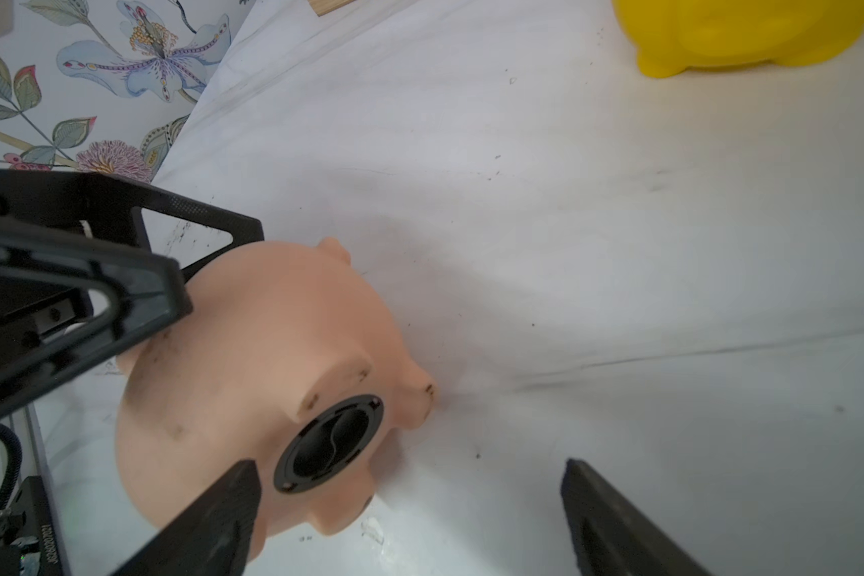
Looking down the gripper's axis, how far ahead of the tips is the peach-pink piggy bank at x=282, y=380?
12 millimetres
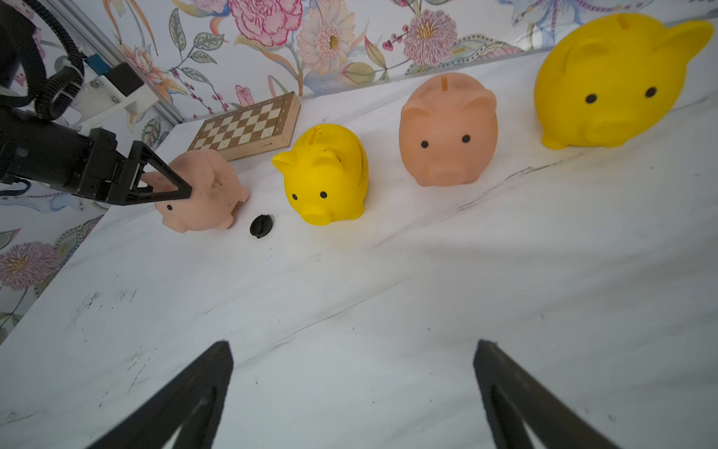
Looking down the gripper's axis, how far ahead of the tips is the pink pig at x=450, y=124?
182 millimetres
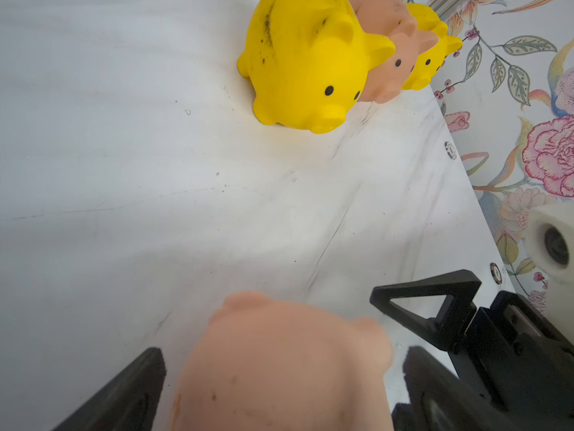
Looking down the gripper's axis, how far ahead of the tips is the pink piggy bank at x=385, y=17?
249 millimetres
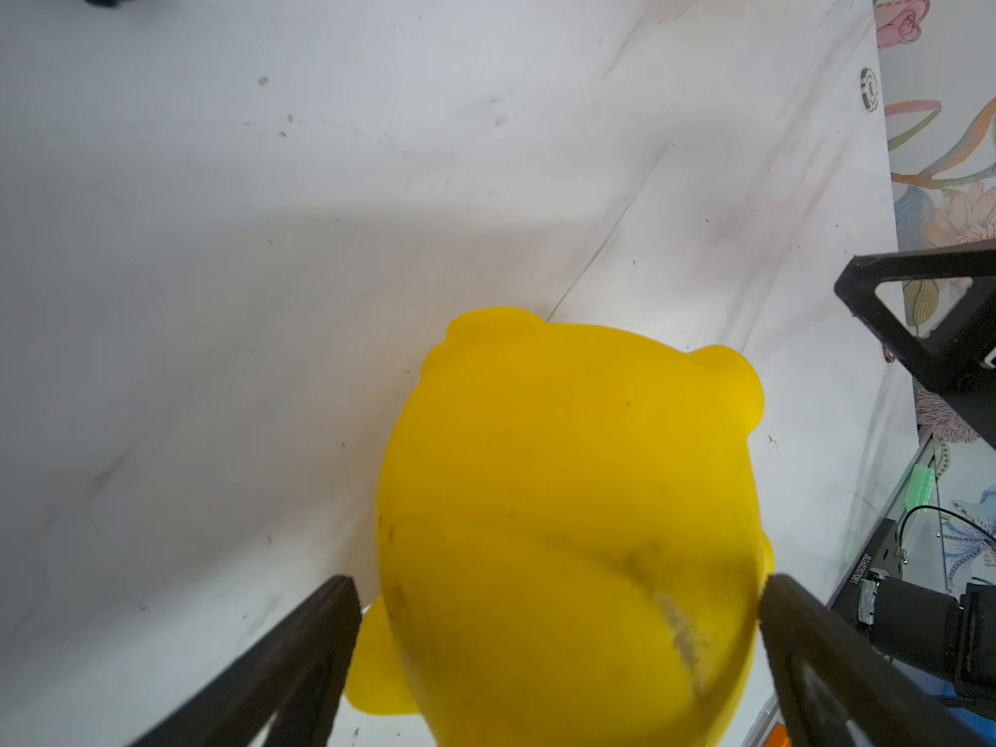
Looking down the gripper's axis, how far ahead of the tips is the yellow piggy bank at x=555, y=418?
10 millimetres
